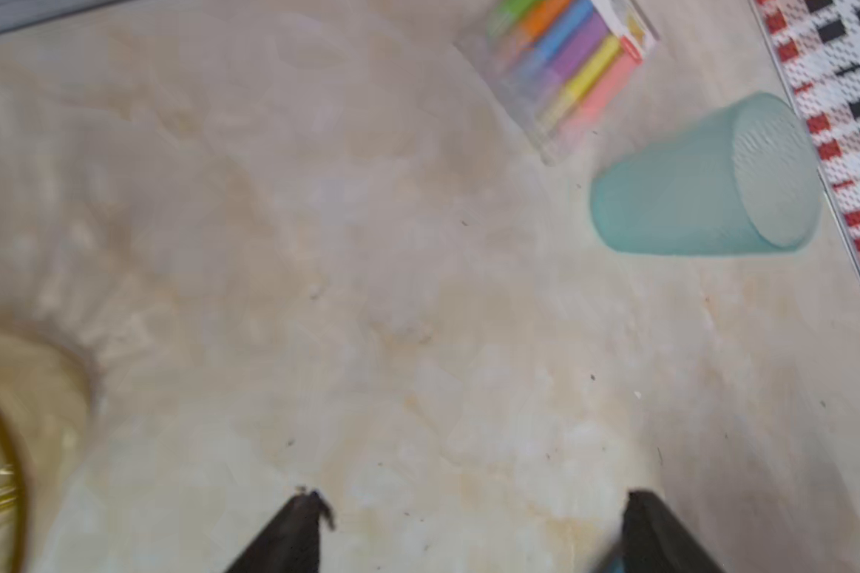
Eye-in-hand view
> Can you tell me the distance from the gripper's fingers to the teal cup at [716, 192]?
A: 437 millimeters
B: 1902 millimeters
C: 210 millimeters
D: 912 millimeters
C
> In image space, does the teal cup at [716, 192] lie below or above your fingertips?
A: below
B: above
B
